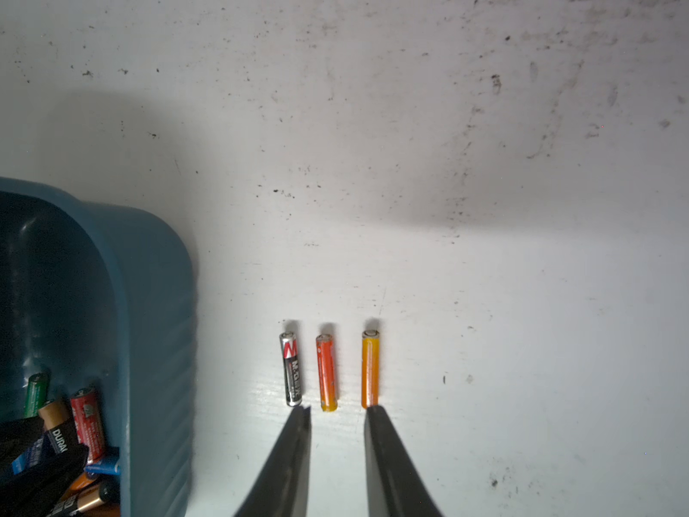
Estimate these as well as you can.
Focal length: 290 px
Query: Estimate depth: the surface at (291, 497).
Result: It's 66 mm away.
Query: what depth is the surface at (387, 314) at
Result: I'd say 173 mm.
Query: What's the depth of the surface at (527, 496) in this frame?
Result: It's 178 mm away.
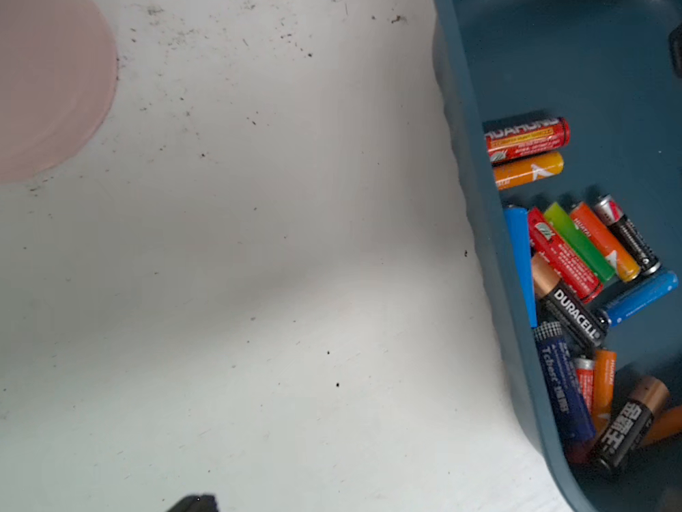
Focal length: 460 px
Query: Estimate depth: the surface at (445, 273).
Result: It's 206 mm away.
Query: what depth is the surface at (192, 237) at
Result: I'd say 212 mm.
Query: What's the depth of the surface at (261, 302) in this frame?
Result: It's 208 mm away.
